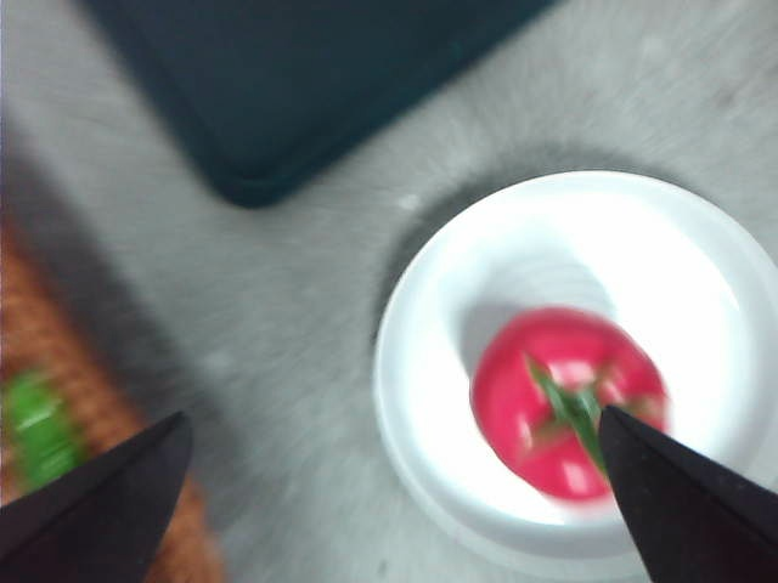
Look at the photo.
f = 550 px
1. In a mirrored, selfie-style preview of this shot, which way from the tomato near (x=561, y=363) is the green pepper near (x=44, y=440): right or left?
right
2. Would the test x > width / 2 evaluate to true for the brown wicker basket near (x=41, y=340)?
no
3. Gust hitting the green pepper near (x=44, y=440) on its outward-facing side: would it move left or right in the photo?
right
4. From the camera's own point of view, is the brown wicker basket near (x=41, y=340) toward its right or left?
left
